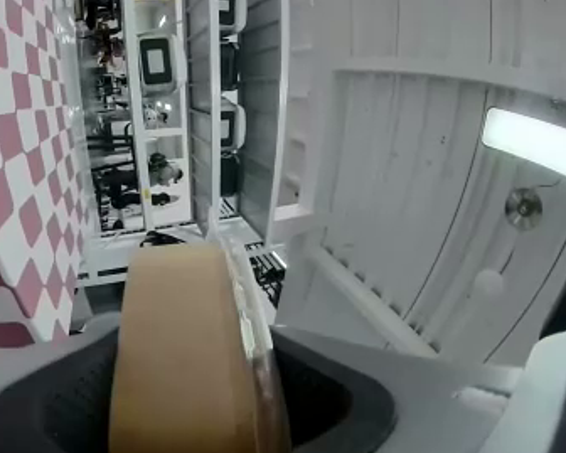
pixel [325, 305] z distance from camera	11.4 feet
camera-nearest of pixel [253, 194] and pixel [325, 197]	pixel [253, 194]
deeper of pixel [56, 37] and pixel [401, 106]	pixel [401, 106]
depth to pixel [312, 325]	12.4 feet
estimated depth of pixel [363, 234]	9.2 feet
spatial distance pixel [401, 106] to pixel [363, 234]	4.3 feet
